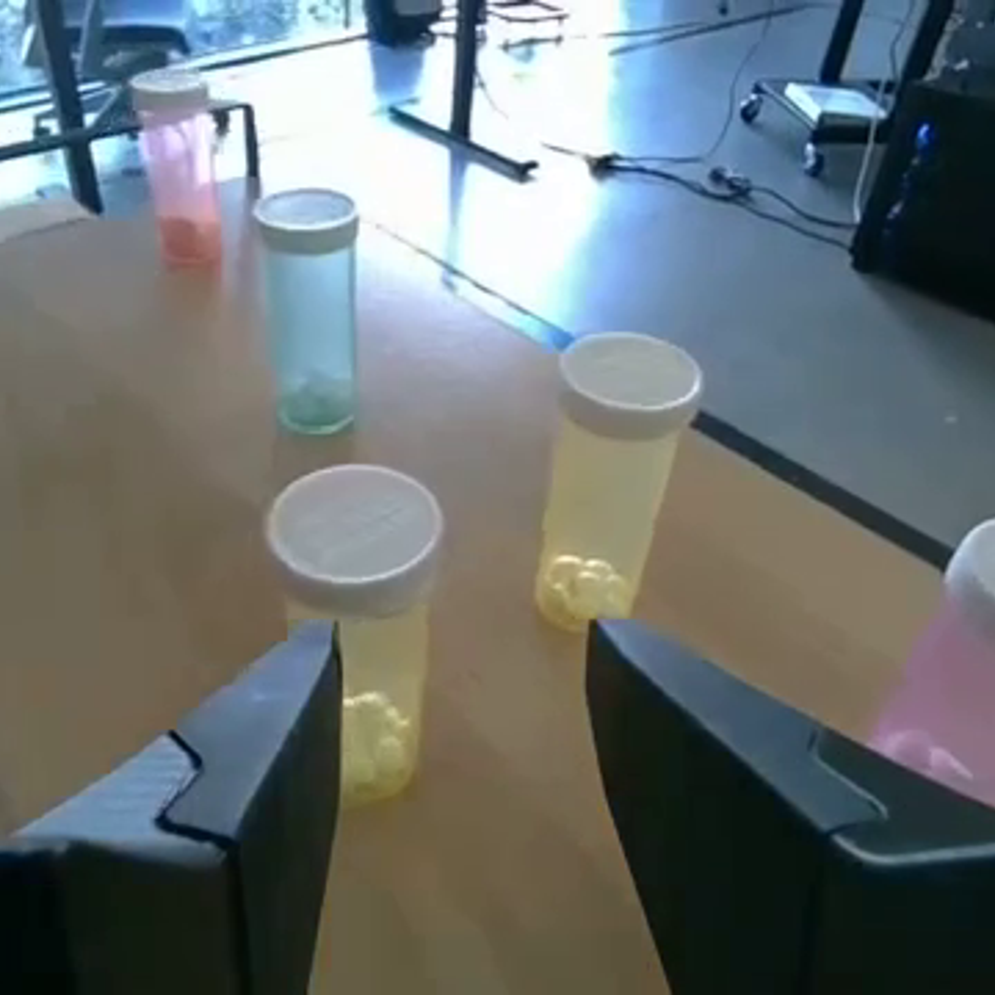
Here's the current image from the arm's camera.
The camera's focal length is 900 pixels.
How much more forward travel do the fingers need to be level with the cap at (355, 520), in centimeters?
3.2 centimeters more.
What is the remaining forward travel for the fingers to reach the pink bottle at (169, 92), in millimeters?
227 millimeters from the fingertips.
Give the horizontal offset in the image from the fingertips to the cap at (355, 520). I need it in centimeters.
1.7 centimeters to the left, approximately.
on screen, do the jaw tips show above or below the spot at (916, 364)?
In the photo, the jaw tips are below the spot at (916, 364).
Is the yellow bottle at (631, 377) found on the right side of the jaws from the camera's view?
Yes.
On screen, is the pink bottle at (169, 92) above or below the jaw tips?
In the 2D image, the pink bottle at (169, 92) is above the jaw tips.
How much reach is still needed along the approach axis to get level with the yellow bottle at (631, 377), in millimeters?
That'd be 67 millimeters.
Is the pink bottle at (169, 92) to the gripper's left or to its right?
Pretty sure it's left.
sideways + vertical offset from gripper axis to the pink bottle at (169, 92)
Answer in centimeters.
Move the gripper 8.5 centimeters to the left and 7.7 centimeters up.
